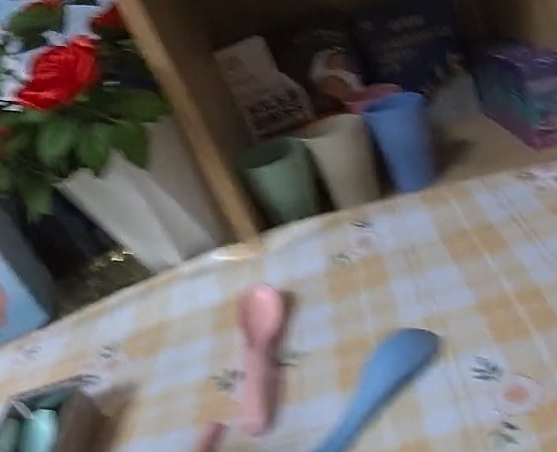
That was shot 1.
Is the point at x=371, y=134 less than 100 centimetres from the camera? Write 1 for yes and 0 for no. 1
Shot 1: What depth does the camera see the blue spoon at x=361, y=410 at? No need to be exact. 27 centimetres
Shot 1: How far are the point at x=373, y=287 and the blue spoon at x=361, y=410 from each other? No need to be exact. 13 centimetres
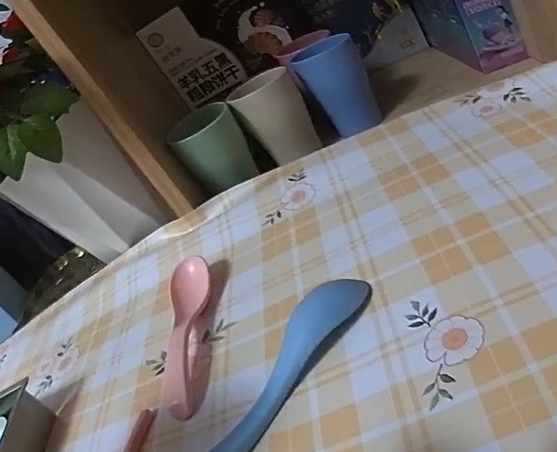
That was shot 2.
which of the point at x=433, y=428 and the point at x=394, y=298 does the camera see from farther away the point at x=394, y=298
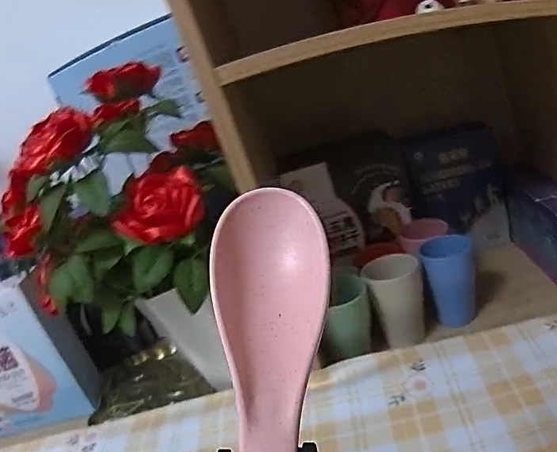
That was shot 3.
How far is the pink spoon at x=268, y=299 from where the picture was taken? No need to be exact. 14 centimetres
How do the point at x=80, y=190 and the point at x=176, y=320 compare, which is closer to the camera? the point at x=80, y=190
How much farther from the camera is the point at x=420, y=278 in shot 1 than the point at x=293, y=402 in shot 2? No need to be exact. 13 centimetres
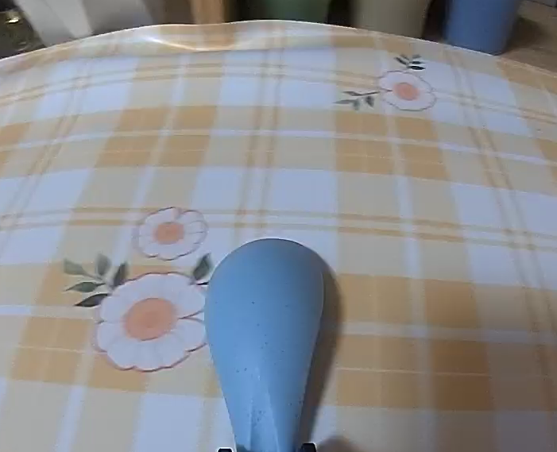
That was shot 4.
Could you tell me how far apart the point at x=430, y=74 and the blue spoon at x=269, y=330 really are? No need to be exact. 20 centimetres
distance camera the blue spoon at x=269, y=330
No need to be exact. 13 centimetres
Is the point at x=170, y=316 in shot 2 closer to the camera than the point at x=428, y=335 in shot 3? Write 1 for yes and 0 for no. 1
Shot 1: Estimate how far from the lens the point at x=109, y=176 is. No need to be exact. 47 centimetres
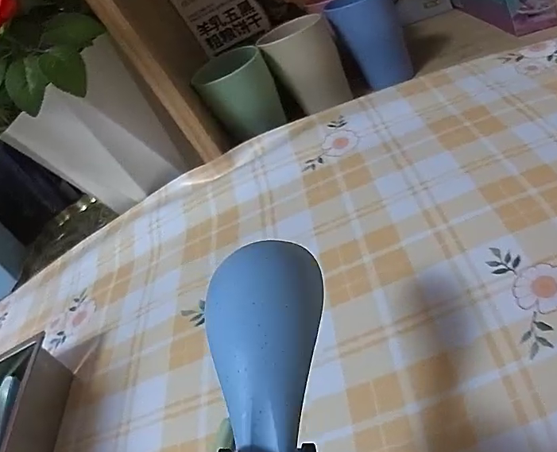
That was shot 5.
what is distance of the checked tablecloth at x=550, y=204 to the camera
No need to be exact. 24 centimetres
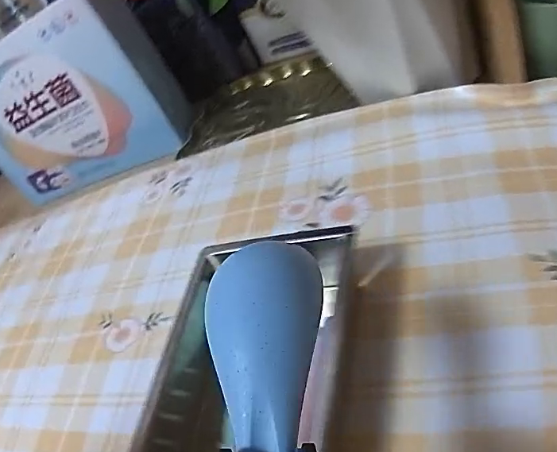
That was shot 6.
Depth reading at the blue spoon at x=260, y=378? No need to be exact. 12 centimetres
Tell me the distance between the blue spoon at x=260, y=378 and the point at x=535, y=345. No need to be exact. 16 centimetres
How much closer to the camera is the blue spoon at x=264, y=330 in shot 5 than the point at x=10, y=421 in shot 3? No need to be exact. 55 centimetres
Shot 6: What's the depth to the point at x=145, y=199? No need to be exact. 47 centimetres
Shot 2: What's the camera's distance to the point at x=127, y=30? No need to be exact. 56 centimetres
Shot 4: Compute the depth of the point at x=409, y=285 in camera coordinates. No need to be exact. 16 centimetres
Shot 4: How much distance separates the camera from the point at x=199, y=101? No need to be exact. 24 centimetres
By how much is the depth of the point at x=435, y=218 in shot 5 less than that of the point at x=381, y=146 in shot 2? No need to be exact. 15 centimetres
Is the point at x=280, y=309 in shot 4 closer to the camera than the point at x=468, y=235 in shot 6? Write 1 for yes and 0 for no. 1
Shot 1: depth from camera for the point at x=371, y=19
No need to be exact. 66 centimetres
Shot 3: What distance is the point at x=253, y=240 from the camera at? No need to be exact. 15 centimetres
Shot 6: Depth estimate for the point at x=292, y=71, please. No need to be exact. 62 centimetres
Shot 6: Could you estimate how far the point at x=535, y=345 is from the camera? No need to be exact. 21 centimetres
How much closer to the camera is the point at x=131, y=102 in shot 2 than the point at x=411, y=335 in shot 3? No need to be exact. 12 centimetres
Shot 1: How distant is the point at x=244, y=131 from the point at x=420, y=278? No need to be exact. 34 centimetres
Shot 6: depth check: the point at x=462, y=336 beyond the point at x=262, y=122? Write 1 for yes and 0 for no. 0
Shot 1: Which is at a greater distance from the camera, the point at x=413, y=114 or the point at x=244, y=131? the point at x=244, y=131
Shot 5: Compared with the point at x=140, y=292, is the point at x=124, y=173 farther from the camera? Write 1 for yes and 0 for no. 1
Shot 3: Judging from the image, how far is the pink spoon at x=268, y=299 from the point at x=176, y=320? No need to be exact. 40 centimetres
